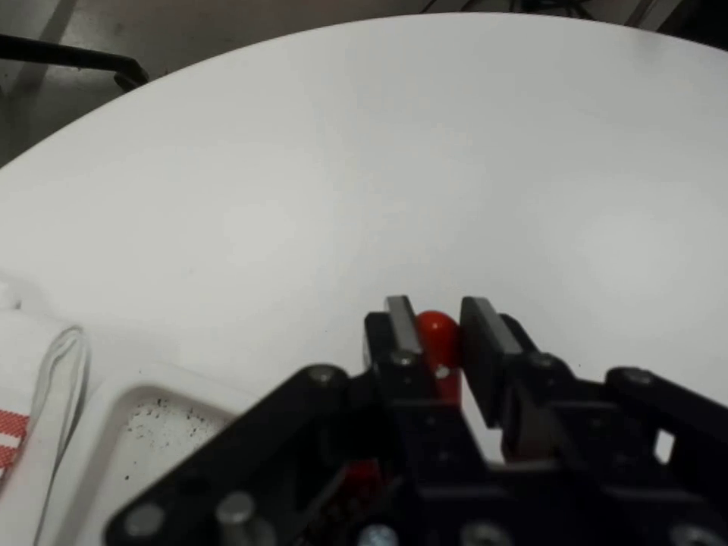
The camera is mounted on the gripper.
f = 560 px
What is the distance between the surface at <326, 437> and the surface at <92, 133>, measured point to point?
31.3 cm

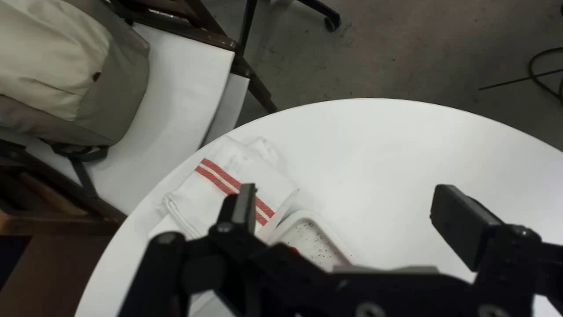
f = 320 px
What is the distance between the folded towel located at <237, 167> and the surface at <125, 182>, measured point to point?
40.0 cm

